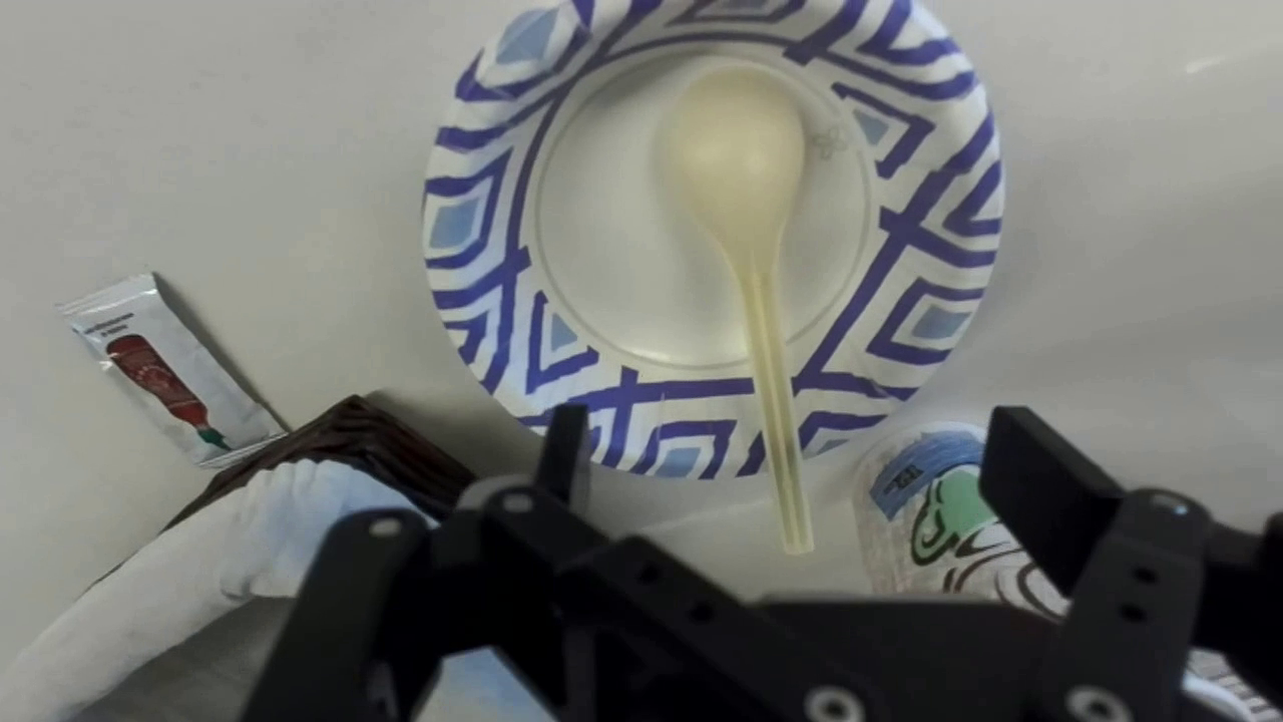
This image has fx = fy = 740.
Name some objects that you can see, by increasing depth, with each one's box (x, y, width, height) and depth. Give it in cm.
1. white cloth: [0, 461, 413, 261]; 18.2 cm
2. beige plastic spoon: [664, 68, 150, 487]; 20.0 cm
3. patterned paper plate: [424, 0, 580, 478]; 22.8 cm
4. brown wicker basket: [165, 395, 311, 134]; 23.3 cm
5. sriracha sauce packet: [57, 274, 227, 193]; 24.0 cm

